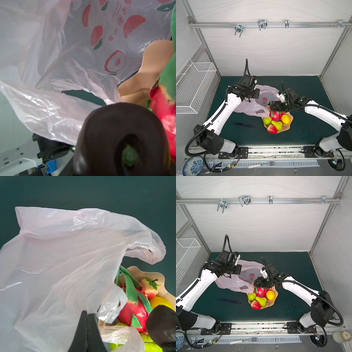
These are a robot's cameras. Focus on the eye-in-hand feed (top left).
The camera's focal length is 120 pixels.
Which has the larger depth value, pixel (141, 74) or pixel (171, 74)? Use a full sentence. Comparing pixel (171, 74) and pixel (141, 74), the more distant object is pixel (141, 74).
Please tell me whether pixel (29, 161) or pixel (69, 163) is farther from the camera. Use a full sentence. Of pixel (29, 161) and pixel (69, 163), the more distant from the viewpoint is pixel (29, 161).
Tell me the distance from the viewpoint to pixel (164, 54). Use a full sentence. The scene depth at pixel (164, 54) is 14.8 centimetres.
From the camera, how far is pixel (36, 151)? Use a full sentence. Pixel (36, 151) appears at a camera distance of 37.3 centimetres.
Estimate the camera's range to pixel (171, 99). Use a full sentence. From where the picture was taken, pixel (171, 99) is about 11.1 centimetres away.
